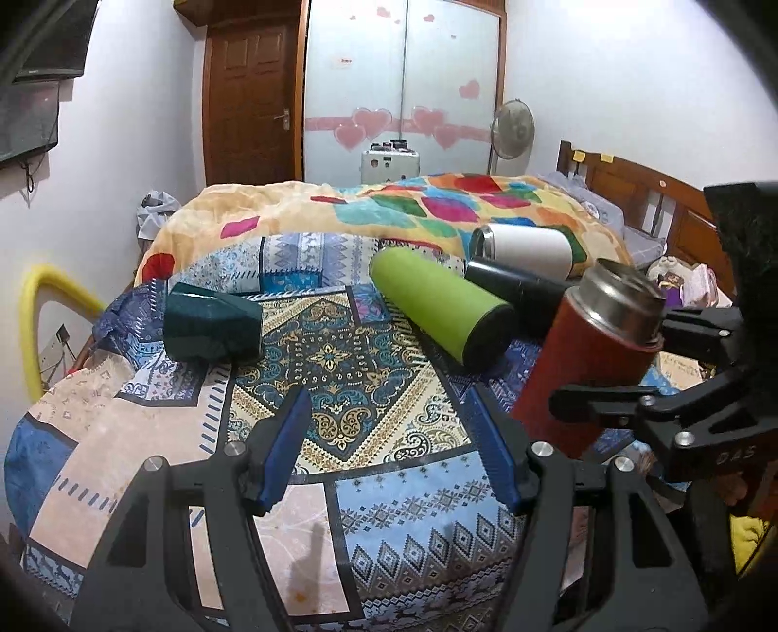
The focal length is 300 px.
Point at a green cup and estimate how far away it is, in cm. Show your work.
Location: (437, 303)
Opposite edges: (419, 328), (464, 278)
Span in the image = sqrt((464 - 419)^2 + (328 - 278)^2) = 67 px
Real span: about 6.0 cm
Distance = focal length * real span / span in the image = 300 * 6.0 / 67 = 26.9 cm
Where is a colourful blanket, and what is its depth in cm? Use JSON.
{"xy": [437, 204], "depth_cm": 81.1}
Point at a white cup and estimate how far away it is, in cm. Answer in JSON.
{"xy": [525, 245], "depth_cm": 34.3}
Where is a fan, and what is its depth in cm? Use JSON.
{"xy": [512, 129], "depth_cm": 148.5}
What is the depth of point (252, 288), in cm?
49.0
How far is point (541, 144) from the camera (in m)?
1.559
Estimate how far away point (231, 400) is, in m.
0.209
